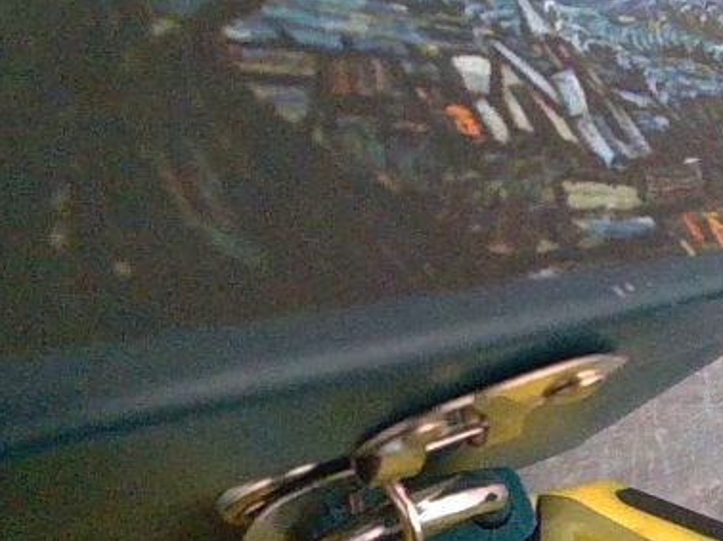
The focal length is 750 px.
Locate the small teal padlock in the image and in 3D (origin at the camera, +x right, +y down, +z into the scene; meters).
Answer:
(475, 538), at (0.013, 0.029, 0.082)

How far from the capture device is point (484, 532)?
0.082 m

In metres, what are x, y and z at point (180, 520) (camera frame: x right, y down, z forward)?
(-0.015, 0.021, 0.063)

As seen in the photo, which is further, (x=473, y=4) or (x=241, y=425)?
(x=473, y=4)

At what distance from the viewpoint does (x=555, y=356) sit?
6.2cm

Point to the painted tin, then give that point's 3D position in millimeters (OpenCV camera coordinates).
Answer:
(389, 64), at (2, -17, 62)

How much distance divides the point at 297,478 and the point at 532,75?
4.3 centimetres

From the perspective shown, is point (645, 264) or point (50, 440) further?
point (645, 264)

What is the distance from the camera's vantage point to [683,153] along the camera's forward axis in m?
0.075

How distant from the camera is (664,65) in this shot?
81mm

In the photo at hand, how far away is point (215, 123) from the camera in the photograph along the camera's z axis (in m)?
0.052

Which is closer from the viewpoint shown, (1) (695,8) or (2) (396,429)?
(2) (396,429)

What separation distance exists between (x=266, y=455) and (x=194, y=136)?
23 millimetres

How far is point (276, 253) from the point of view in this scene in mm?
49

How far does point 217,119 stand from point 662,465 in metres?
0.269

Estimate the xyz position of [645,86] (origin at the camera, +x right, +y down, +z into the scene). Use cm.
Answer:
(3.0, -2.0, 7.8)

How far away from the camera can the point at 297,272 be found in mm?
49

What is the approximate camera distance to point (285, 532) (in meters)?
0.075

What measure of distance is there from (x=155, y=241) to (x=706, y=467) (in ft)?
0.988
